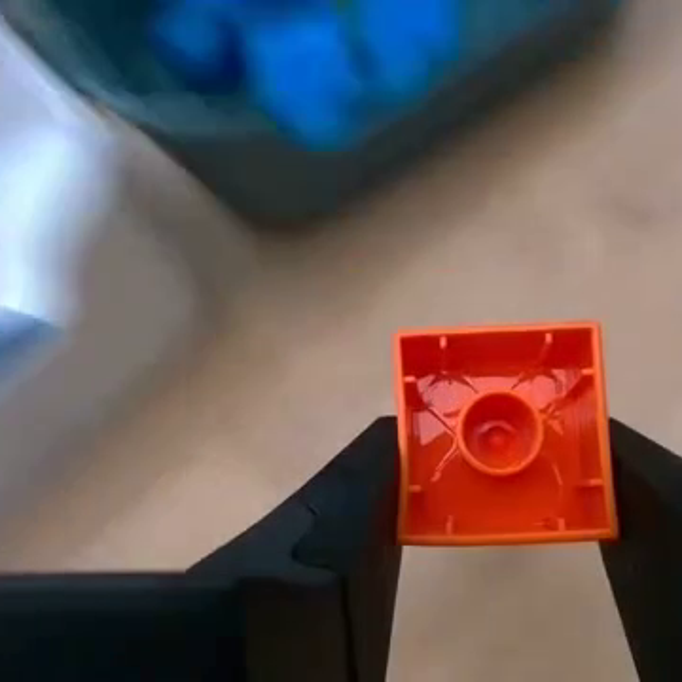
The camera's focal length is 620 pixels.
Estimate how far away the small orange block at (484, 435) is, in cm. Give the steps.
Physical span ≈ 3.1 cm
Edge pixels: (401, 439), (607, 431)
Span in pixels = √((607 - 401)² + (439 - 431)²) = 206 px
Depth = focal length × physical span / span in pixels = 620 × 3.1 / 206 = 9.3 cm
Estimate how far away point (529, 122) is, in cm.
22.5
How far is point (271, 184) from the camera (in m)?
0.18
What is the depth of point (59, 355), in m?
0.20
